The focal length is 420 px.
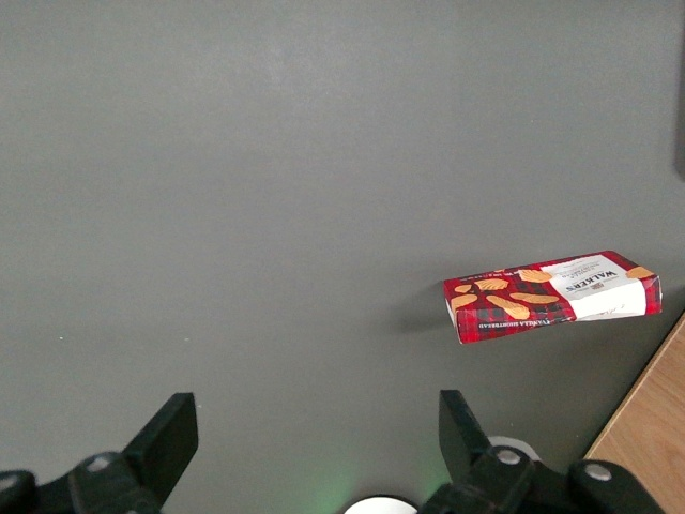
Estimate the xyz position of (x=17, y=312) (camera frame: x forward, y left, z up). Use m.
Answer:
(0.628, 0.499, -0.075)

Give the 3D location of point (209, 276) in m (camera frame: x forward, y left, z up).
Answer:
(0.581, 0.191, -0.020)

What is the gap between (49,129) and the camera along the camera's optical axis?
548 mm

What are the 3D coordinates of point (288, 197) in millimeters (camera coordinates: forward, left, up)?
(540, 74, 85)

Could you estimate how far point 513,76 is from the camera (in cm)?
47.8

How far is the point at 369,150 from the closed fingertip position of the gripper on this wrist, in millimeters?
403

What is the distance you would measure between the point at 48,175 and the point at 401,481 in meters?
0.676

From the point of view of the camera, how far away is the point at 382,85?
1.622 feet

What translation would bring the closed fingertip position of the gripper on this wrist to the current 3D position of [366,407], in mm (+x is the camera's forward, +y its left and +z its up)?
(446, -43, -160)

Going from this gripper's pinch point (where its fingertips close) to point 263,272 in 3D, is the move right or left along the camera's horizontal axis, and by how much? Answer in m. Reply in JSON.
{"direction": "left", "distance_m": 0.100}

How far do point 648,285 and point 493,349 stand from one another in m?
0.202

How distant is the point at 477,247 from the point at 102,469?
495mm

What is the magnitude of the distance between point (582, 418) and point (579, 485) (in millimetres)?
587

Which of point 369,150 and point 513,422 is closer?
point 369,150

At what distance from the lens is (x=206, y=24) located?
496 mm

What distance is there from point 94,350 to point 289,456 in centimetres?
34.1

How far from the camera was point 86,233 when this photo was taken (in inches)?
22.95

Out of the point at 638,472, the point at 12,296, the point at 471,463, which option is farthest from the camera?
the point at 12,296

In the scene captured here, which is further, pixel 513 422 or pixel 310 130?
pixel 513 422

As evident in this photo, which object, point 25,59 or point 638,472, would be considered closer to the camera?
point 638,472

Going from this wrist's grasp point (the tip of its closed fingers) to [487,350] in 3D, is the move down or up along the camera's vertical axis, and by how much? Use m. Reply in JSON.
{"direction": "down", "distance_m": 0.068}

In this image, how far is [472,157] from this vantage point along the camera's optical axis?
0.506 meters

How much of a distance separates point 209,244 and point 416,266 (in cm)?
28.3

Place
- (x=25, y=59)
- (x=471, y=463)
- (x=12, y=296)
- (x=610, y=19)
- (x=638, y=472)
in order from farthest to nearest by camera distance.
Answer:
1. (x=12, y=296)
2. (x=25, y=59)
3. (x=638, y=472)
4. (x=610, y=19)
5. (x=471, y=463)

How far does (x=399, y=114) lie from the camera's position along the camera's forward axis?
0.501 metres

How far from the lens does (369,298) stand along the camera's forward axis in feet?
1.853

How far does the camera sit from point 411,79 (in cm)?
49.0
